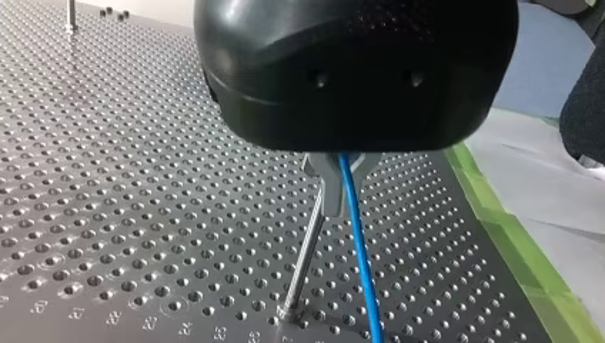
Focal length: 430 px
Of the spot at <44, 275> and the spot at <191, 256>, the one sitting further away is the spot at <191, 256>.
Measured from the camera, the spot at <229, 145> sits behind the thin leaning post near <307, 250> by 20.1 cm.
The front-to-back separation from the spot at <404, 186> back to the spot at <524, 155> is 21.3 cm.
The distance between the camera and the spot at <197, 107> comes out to 51.1 cm.
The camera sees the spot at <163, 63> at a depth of 60.9 cm.
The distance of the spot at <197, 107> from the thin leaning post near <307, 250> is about 31.8 cm.
